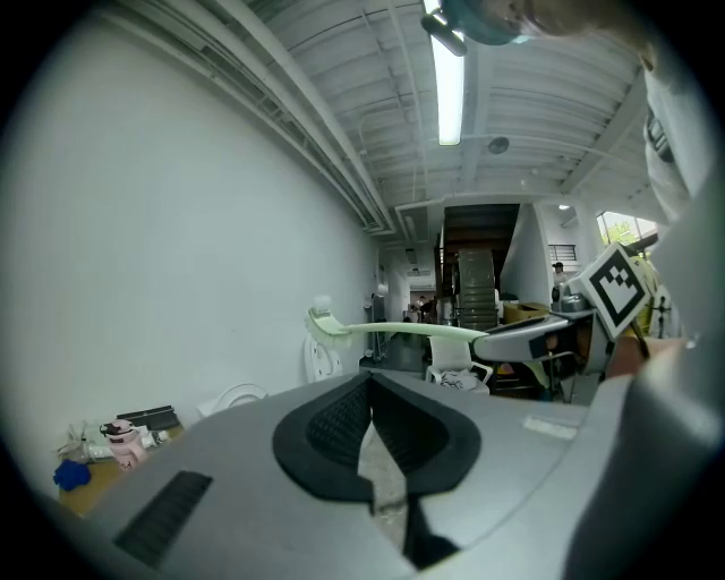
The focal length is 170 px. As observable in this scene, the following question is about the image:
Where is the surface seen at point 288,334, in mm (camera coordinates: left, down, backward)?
(600, 368, -1281)

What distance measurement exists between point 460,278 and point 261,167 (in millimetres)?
2501

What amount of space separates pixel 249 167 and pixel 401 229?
8.831 feet

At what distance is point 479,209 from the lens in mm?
2213

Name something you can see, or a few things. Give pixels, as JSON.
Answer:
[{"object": "toilet brush", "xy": [397, 330]}]

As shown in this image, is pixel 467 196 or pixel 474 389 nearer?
pixel 474 389

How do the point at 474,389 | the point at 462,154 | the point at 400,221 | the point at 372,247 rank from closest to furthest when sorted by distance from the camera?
the point at 474,389 < the point at 462,154 < the point at 400,221 < the point at 372,247

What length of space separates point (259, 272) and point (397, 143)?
1.884 meters

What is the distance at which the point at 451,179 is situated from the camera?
1.958 meters

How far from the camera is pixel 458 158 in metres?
1.588

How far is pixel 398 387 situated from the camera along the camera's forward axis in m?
0.082

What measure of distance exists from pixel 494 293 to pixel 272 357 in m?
2.577

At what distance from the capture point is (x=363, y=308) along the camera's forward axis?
8.931 ft

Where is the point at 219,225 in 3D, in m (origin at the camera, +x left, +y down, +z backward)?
(0.841, -0.368, -0.792)

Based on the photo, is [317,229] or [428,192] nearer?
[317,229]

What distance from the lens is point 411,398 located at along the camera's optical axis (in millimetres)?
69

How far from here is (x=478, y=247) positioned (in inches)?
102.83

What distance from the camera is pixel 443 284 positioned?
3733 millimetres
